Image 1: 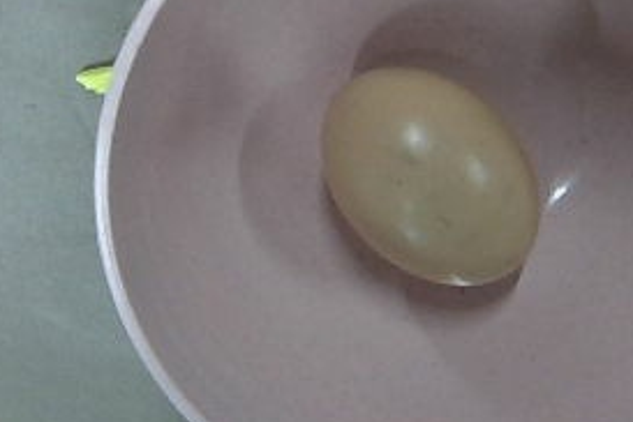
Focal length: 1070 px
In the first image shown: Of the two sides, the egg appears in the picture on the right.
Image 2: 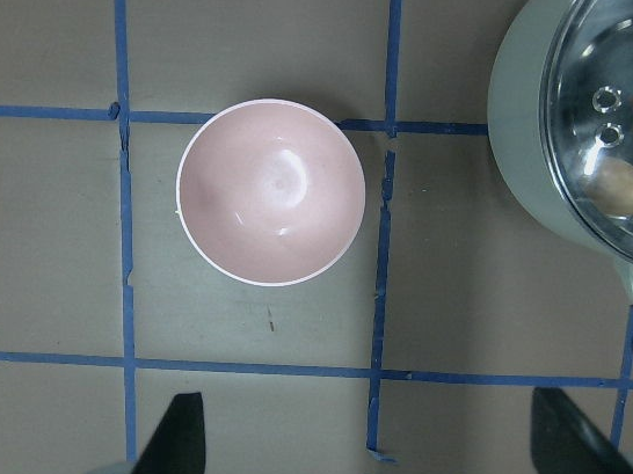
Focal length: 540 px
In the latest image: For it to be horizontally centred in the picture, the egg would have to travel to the left.
